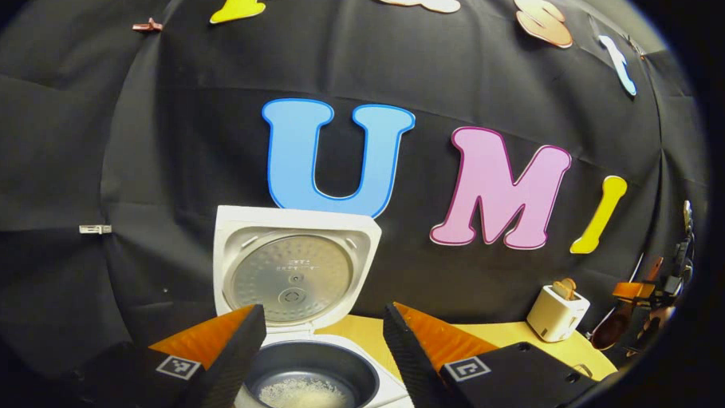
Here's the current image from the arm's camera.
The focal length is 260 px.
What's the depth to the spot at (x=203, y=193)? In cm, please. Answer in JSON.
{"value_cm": 58.5}

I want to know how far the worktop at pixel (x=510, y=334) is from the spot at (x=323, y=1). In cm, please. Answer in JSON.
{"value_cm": 122.5}

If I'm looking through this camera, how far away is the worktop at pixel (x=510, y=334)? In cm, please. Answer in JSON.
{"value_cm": 63.5}

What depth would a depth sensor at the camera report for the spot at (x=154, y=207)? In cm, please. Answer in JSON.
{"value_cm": 56.2}

